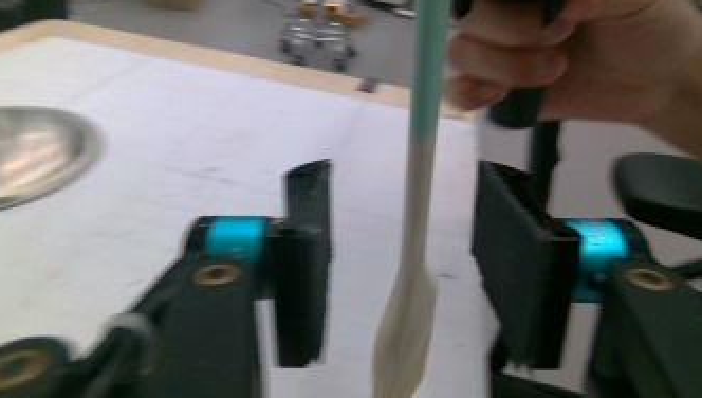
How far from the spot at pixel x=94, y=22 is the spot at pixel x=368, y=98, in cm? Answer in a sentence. A string stretched from the spot at pixel x=368, y=98 to the spot at pixel x=94, y=22 would measure 246.4cm.
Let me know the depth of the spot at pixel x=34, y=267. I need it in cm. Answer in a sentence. The distance between the lens and the spot at pixel x=34, y=267 is 26.2cm.
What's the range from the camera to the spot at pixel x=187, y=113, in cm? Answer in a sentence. The distance from the camera to the spot at pixel x=187, y=113 is 42.6cm.
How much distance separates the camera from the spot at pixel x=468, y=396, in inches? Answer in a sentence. The spot at pixel x=468, y=396 is at a depth of 9.1in.
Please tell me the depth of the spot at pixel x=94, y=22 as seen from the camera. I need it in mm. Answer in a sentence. The spot at pixel x=94, y=22 is at a depth of 2400mm.
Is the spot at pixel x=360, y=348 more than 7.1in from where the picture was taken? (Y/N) Y
